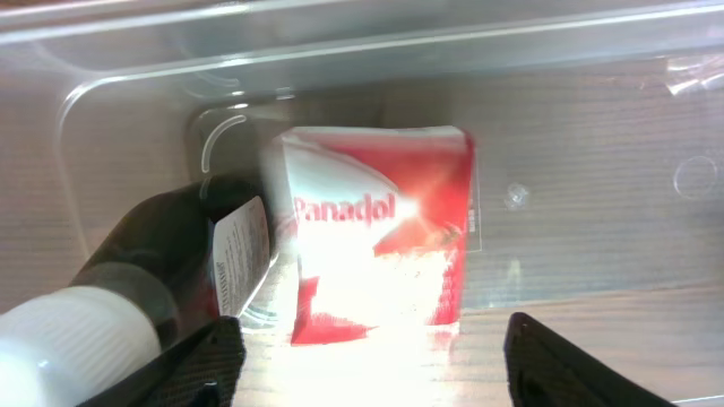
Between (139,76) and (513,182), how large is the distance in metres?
0.173

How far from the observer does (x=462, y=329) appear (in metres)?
0.185

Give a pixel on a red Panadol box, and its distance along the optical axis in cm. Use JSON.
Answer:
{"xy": [379, 226], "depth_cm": 12.6}

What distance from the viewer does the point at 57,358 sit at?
6.2 centimetres

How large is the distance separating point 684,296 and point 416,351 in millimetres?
140

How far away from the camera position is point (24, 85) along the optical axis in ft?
0.512

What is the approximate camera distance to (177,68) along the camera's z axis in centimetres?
15.7

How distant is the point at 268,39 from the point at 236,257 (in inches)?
3.67

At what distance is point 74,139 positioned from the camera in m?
0.161

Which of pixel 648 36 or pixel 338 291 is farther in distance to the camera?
pixel 648 36

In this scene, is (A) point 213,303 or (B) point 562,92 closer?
(A) point 213,303

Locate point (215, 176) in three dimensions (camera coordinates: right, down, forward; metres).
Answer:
(-0.067, -0.012, 0.165)

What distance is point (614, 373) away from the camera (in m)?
0.063

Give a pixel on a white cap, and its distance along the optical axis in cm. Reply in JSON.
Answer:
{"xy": [79, 346], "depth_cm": 6.5}

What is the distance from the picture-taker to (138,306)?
8.0 centimetres

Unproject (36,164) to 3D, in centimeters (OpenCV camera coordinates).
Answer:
(-14.7, -1.8, 16.3)

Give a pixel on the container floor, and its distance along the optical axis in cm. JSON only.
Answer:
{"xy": [588, 170], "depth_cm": 17.1}

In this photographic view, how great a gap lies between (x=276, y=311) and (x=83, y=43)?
5.70 inches

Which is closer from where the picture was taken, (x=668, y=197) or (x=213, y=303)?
(x=213, y=303)

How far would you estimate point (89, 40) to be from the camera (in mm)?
153
